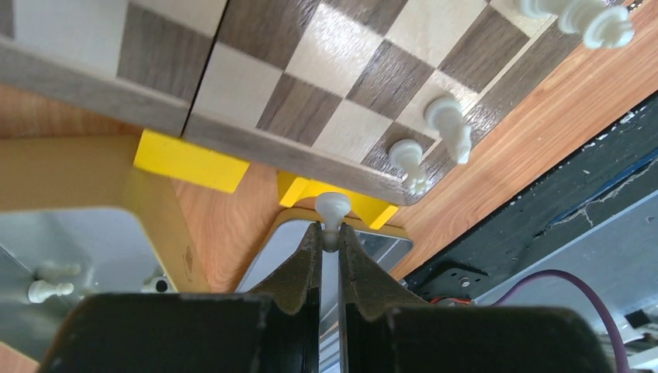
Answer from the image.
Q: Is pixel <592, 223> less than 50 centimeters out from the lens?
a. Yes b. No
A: a. Yes
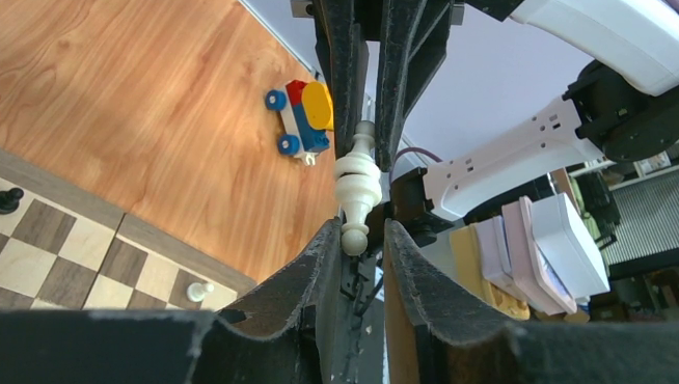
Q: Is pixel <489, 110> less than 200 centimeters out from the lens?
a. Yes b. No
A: a. Yes
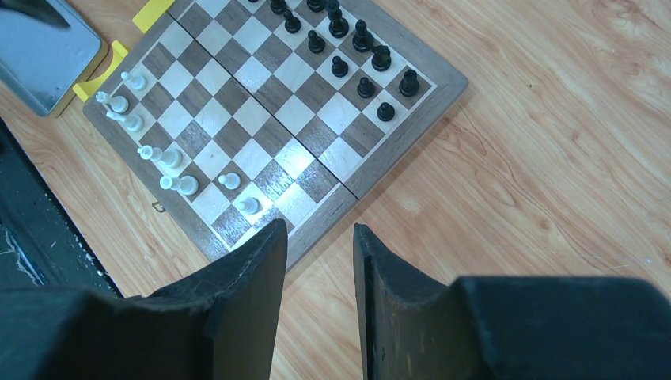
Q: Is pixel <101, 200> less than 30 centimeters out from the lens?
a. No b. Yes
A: a. No
